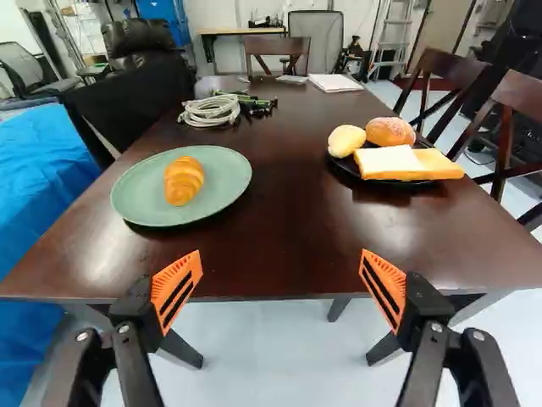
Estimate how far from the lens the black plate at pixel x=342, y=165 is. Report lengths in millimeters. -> Estimated at 432 millimeters.
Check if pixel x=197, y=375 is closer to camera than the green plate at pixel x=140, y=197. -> nope
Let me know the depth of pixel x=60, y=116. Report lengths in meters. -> Close to 1.173 meters.
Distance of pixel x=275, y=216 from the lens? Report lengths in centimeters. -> Close to 34.1 centimeters.
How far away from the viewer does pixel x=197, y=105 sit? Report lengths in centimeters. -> Close to 67.8 centimeters.
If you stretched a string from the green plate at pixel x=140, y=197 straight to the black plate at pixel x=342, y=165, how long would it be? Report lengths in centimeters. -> Roughly 40.2 centimeters.
